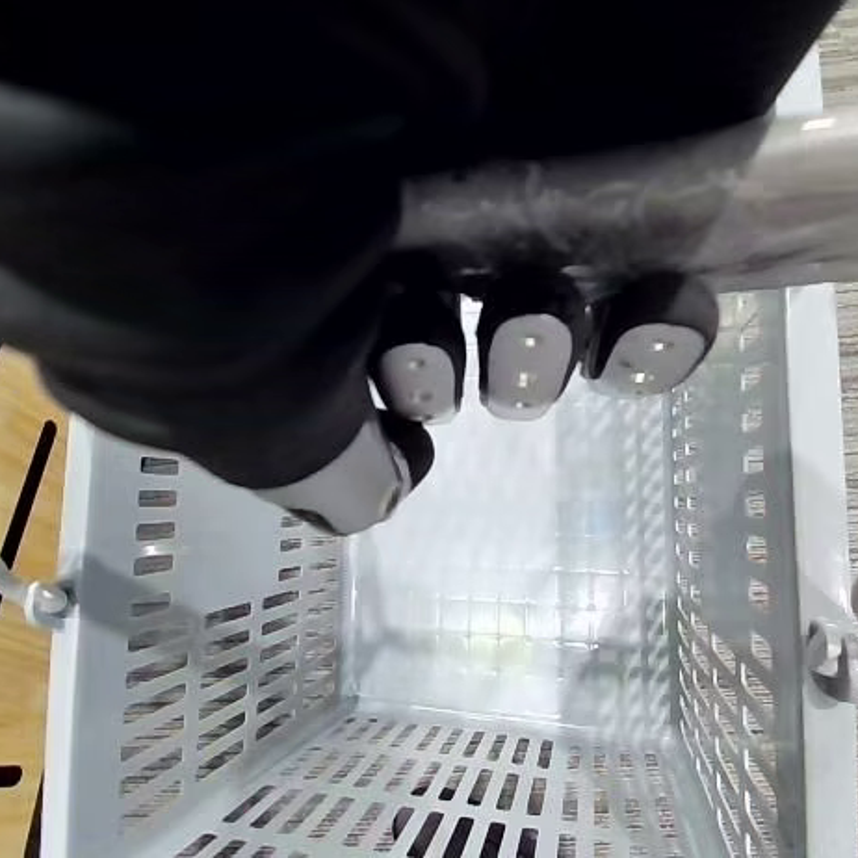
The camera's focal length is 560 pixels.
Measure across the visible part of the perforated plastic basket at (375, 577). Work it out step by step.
Actual size ≈ 25.2 cm
Opposite edges: (73, 582), (845, 571)
Size in pixels = sqrt((845 - 73)^2 + (582 - 571)^2) = 772 px
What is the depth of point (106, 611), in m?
0.225
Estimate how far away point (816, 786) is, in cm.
14.0
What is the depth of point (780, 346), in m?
0.154
